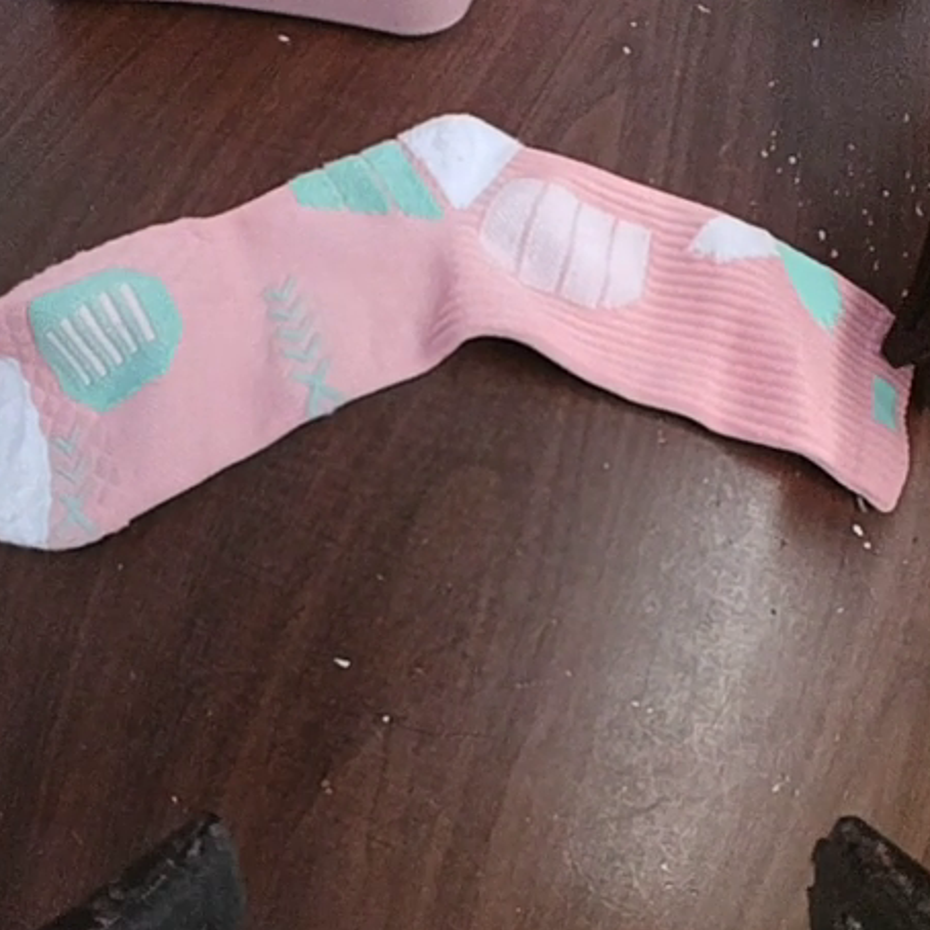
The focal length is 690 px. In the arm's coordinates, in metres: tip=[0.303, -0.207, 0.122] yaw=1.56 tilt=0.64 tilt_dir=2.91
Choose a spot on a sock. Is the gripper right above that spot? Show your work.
Sock: pixel (144, 365)
Where the gripper would land: (466, 751)
Error right in the image ~ -0.106 m
Error up in the image ~ 0.114 m
Image right, in the arm's axes = (cos(yaw), sin(yaw)) = (cos(1.56), sin(1.56)) = (0.011, 1.000)
Image up, in the arm's axes = (-sin(yaw), cos(yaw)) = (-1.000, 0.011)
Move = error right * image right + error up * image up = -0.106 * (0.011, 1.000) + 0.114 * (-1.000, 0.011) = (-0.115, -0.105) m
Goal = tip + move = (0.303, -0.207) + (-0.115, -0.105) = (0.188, -0.312) m
Distance to move = sqrt((-0.115)**2 + (-0.105)**2) = 0.156 m
Lined up (within 0.02 m)? 0.156 >= 0.02, so no
